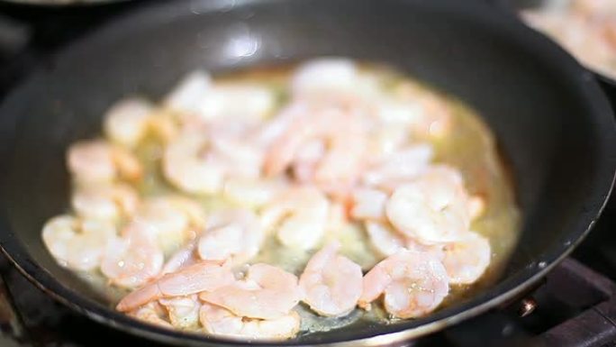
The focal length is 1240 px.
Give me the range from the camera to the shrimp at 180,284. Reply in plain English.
The camera is 534 millimetres from the shrimp at 180,284.

